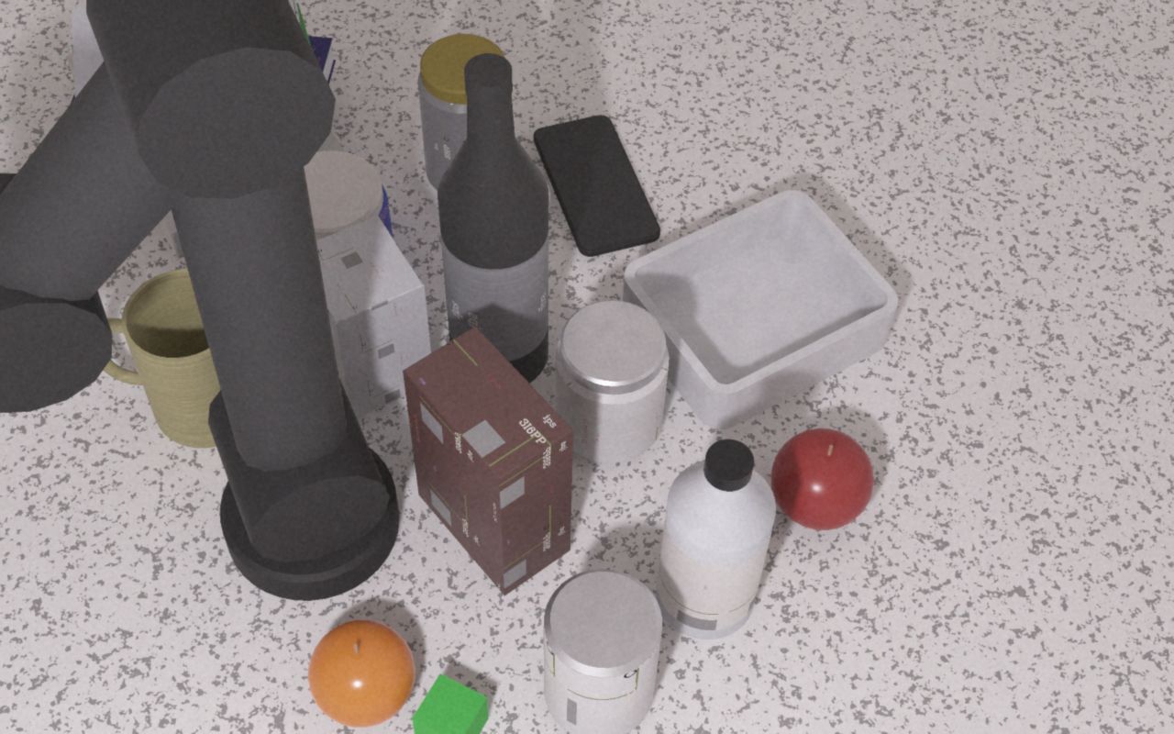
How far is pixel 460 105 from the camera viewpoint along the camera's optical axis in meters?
1.225

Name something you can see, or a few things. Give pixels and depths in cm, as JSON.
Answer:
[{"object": "jar", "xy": [612, 380], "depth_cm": 108.8}, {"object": "bottle", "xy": [496, 226], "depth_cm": 105.1}]

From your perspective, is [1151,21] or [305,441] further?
[1151,21]

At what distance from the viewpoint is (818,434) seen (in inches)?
43.90

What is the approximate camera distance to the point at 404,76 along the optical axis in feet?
4.591

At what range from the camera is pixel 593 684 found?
0.969 m

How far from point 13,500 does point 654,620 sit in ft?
1.610

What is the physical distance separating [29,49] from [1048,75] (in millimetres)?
914

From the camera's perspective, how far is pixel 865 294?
1235 mm

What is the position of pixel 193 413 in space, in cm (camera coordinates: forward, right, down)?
(113.3, -28.3, 3.3)

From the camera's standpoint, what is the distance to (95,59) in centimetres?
126.4

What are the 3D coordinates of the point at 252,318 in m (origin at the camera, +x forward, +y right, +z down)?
(0.874, -0.186, -0.027)

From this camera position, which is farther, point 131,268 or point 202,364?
point 131,268

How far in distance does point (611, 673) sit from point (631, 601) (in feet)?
0.162

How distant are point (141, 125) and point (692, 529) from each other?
0.440 metres

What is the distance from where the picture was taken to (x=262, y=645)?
108.1 cm

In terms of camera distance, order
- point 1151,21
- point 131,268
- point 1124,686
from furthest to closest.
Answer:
point 1151,21 > point 131,268 > point 1124,686

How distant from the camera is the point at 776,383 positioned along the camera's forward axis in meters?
1.178
